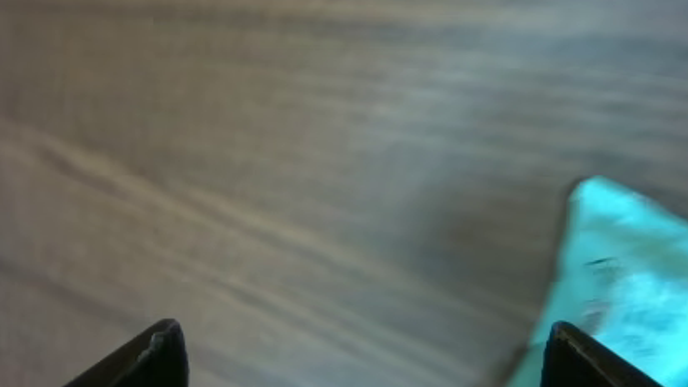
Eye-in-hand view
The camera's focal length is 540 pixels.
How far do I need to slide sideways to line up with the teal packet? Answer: Compared with the fingertips, the teal packet sits off to the side by 10.3 cm to the right.
